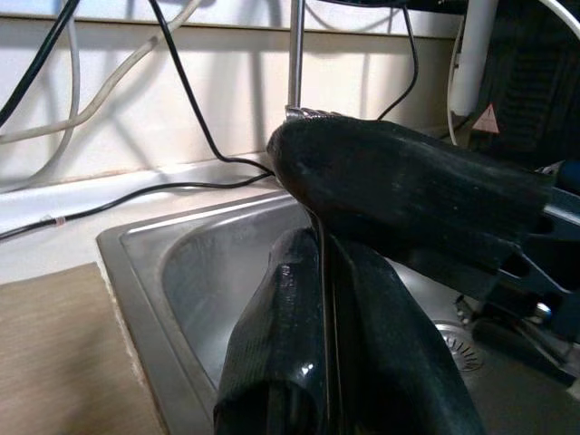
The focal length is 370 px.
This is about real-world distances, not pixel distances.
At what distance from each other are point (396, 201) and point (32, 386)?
0.792 ft

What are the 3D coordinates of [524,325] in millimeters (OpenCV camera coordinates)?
(64, 29, 100)

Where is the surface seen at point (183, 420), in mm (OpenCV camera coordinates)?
(-59, 106, 192)

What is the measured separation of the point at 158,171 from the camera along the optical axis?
0.469 meters

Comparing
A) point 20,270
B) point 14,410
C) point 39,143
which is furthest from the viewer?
point 39,143

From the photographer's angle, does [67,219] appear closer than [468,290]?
No

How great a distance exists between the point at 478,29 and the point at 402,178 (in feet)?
2.037

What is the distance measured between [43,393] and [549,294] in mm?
252

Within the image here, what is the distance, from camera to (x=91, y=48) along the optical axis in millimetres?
372

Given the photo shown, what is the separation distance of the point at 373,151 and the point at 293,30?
0.415 m

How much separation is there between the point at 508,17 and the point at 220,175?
1.575ft

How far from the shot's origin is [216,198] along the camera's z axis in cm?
47.8

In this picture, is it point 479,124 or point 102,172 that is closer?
point 102,172

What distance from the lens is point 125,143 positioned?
438 millimetres

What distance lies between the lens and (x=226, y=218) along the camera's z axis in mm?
435

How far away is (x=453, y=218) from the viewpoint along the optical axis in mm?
81

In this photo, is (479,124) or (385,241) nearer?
(385,241)

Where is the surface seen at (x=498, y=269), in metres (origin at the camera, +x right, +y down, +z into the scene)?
(0.046, 0.011, 0.081)

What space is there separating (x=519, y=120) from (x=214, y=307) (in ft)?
1.653

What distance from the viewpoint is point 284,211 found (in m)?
0.485

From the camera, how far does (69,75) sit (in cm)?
36.7

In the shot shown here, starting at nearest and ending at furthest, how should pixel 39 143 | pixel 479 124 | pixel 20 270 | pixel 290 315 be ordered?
pixel 290 315, pixel 20 270, pixel 39 143, pixel 479 124

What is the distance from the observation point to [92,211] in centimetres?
42.0
